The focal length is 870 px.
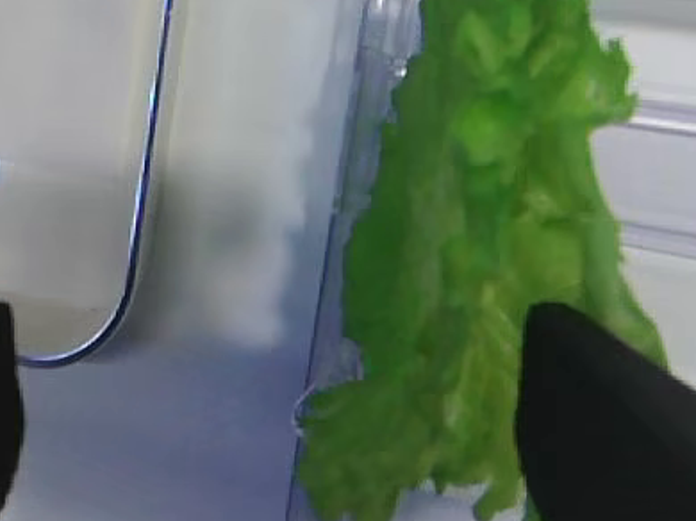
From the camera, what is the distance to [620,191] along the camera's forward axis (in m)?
0.215

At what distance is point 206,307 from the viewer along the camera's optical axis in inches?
9.68

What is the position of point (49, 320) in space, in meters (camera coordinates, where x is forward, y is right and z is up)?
(0.250, -0.086, -0.017)

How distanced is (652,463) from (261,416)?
16.7 centimetres

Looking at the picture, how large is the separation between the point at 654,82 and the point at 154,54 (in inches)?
5.10

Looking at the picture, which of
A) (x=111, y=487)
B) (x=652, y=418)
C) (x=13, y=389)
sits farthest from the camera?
(x=111, y=487)

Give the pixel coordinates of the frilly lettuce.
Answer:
(486, 215)

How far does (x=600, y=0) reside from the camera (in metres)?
0.209

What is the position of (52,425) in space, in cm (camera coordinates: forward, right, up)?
(26.4, -8.9, -5.0)

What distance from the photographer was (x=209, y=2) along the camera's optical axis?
23.3cm

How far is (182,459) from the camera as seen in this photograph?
0.834 feet

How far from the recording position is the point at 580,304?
0.126 meters

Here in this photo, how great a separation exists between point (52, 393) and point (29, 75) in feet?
0.313

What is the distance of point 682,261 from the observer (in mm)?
214

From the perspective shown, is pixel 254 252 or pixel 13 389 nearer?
pixel 13 389

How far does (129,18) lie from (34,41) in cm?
3.2

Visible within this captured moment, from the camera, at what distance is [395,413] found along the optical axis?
15.6 cm

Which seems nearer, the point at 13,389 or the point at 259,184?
the point at 13,389
